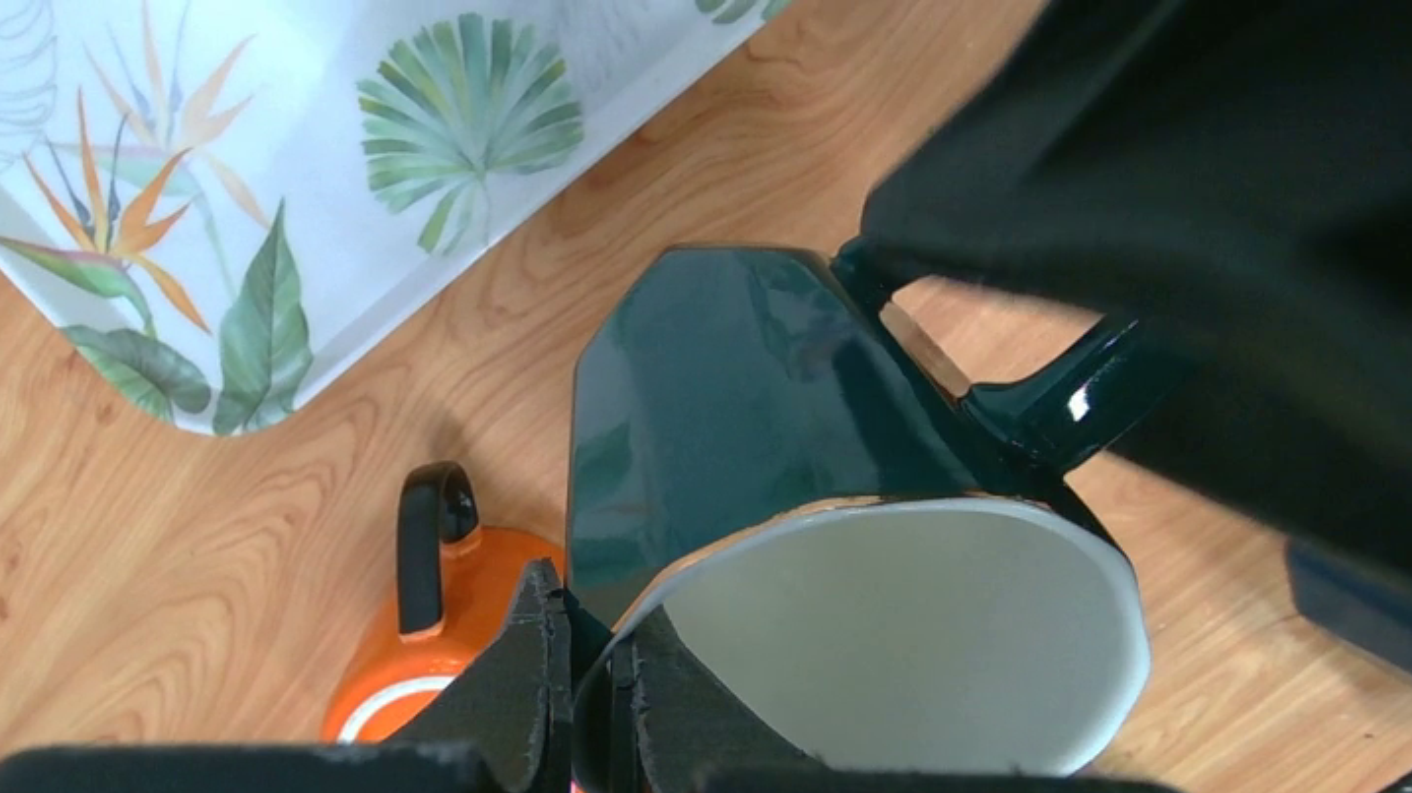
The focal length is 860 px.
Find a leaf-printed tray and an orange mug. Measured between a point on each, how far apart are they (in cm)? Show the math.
Leaf-printed tray: pixel (229, 172), depth ≈ 27.0 cm
Orange mug: pixel (461, 559), depth ≈ 28.3 cm
Difference in the image plane ≈ 14.4 cm
Depth difference = 28.3 − 27.0 = 1.3 cm
Straight-line distance = √(difference in the image plane² + depth difference²) = √(14.4² + 1.3²) = 14.5 cm
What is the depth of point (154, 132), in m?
0.27
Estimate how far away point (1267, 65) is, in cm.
8.0
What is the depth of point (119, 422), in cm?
30.3
